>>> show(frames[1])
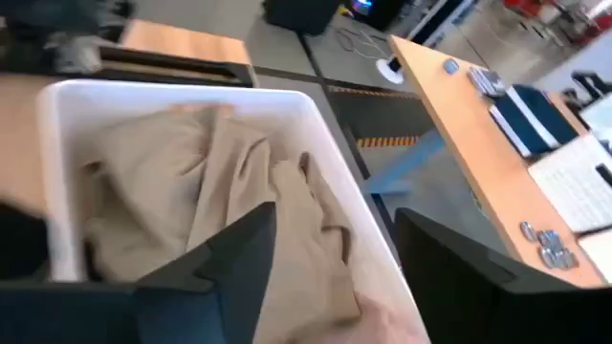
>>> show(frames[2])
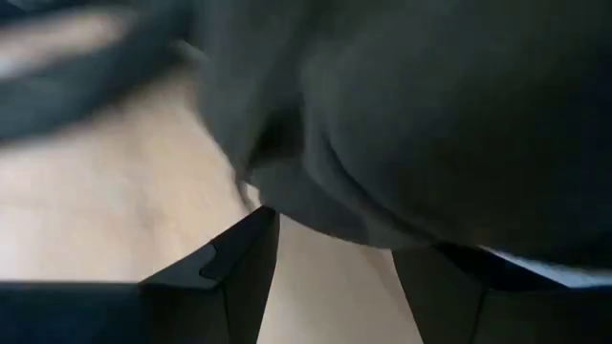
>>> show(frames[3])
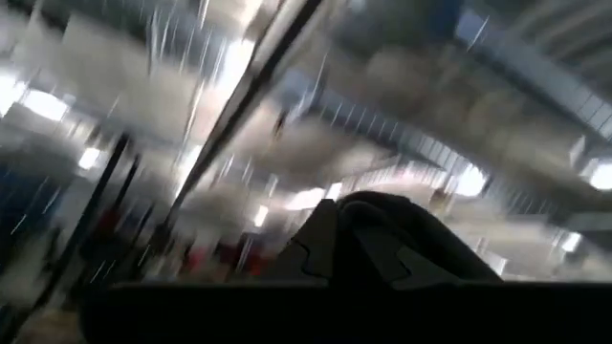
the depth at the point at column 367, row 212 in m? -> Estimated at 0.095 meters.
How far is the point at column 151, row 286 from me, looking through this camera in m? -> 0.035 meters or so.
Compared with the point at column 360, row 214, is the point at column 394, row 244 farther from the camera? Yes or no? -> no
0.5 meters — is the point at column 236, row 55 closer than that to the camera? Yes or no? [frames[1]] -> no
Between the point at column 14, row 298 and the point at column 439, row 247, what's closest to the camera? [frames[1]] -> The closer one is the point at column 14, row 298.
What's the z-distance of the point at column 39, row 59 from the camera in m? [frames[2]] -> It's 0.280 meters away.
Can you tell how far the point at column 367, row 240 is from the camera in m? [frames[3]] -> 0.076 meters from the camera.
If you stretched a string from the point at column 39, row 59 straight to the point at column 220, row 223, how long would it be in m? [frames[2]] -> roughly 0.256 meters
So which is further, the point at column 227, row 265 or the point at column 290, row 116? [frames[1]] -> The more distant is the point at column 290, row 116.
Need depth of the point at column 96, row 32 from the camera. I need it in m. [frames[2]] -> Roughly 0.314 meters.
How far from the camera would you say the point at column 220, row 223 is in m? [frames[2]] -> I'd estimate 0.176 meters.
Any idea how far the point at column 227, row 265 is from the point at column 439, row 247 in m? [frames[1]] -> It's about 0.051 meters.
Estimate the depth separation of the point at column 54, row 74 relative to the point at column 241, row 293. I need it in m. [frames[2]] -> About 0.191 meters.
